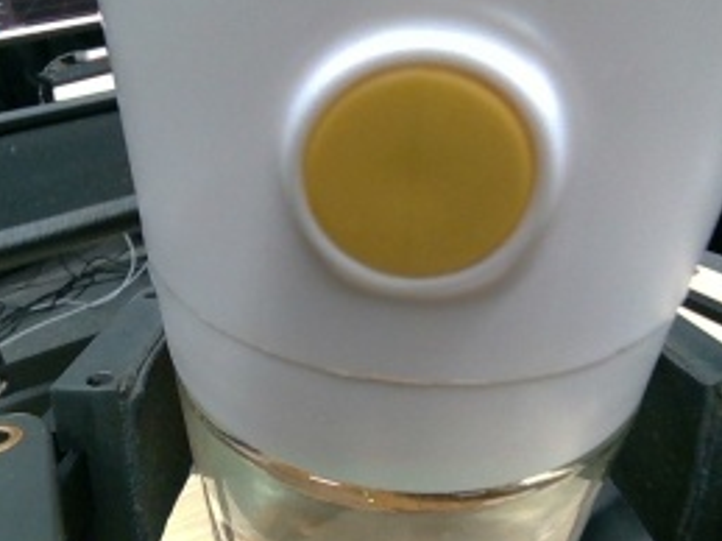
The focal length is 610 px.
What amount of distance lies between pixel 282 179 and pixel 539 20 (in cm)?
2.1

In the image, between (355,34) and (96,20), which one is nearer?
(355,34)

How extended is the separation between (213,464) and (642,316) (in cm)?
5.0

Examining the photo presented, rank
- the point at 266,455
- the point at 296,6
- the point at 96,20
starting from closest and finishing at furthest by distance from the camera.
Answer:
1. the point at 296,6
2. the point at 266,455
3. the point at 96,20

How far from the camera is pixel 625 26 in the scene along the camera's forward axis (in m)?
0.042

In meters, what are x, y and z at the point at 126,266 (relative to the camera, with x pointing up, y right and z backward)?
(0.014, -0.792, -2.015)

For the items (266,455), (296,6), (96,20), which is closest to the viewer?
(296,6)

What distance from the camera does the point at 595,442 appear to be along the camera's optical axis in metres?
0.066

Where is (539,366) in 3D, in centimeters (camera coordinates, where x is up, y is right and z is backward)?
(-0.9, 1.6, -5.5)

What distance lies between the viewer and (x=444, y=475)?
61 millimetres

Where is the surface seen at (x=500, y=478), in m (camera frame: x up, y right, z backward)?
(-0.021, 0.014, -0.062)

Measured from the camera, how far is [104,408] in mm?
69

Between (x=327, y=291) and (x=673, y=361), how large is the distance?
52 mm

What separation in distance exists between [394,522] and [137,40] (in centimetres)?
5.2

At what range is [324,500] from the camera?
0.209ft

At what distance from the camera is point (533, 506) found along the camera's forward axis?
0.066 meters

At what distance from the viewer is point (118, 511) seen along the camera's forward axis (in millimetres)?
72

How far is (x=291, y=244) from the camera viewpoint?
4.9 centimetres

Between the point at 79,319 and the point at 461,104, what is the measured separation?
1913mm

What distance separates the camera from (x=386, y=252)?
0.048 m

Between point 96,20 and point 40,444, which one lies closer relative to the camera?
point 40,444

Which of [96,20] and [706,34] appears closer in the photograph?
[706,34]
